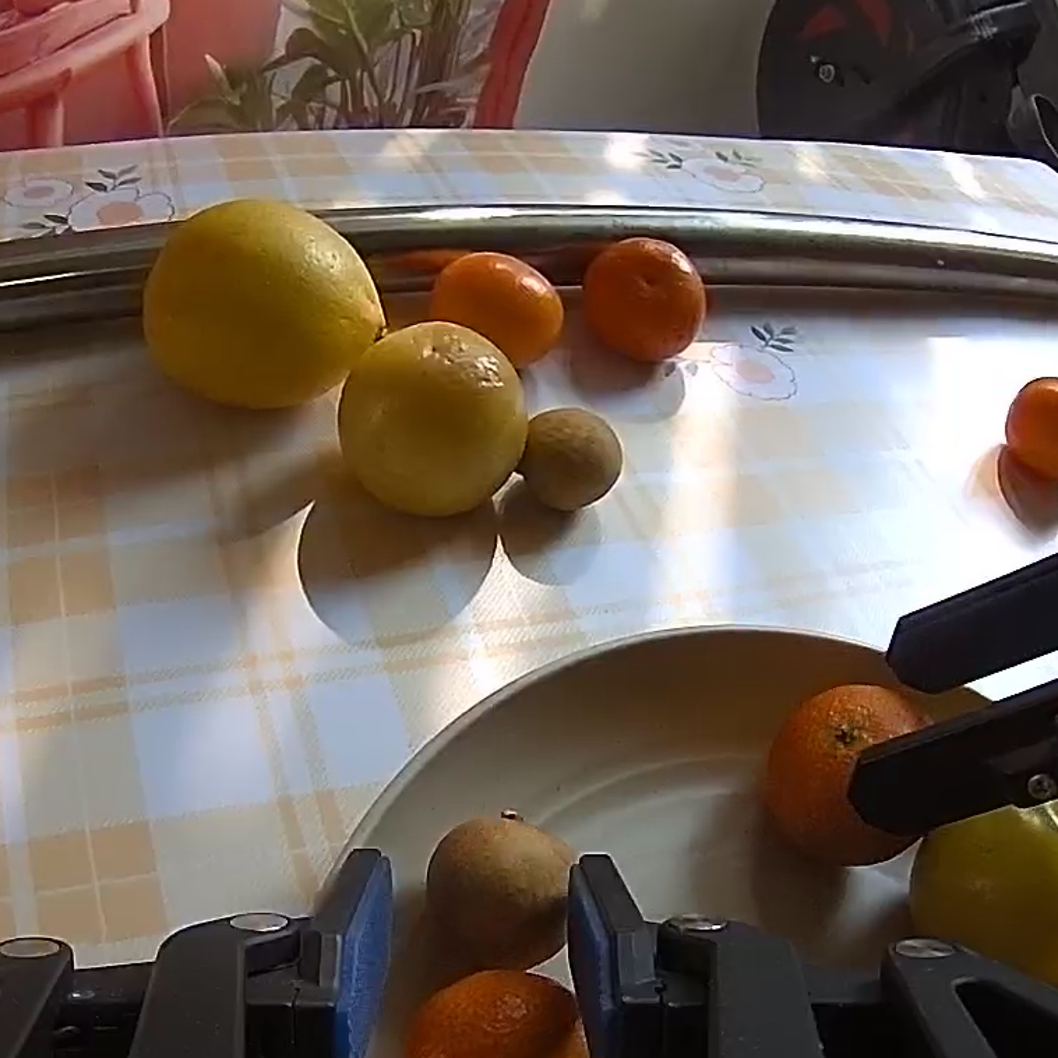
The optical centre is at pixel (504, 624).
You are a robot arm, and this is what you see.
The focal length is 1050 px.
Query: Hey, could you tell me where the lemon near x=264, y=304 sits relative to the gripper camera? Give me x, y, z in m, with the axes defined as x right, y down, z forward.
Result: -0.051, -0.079, 0.243
